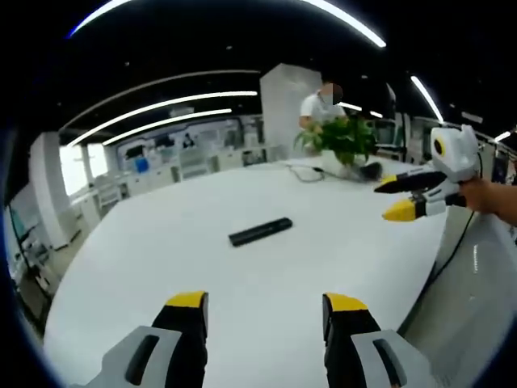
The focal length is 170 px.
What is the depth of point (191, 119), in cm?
358.1
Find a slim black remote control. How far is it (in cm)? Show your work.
Pixel: (260, 231)
Edges: (230, 241), (293, 221)
Span in the image = √((293 - 230)² + (241 - 221)²) = 66 px
Real span ≈ 15.1 cm
Depth = focal length × real span / span in the image = 170 × 15.1 / 66 = 38.9 cm
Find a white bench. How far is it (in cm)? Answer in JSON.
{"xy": [161, 242], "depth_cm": 37.1}
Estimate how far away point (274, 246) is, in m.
0.338
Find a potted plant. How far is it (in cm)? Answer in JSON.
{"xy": [343, 141], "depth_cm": 64.1}
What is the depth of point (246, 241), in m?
0.355
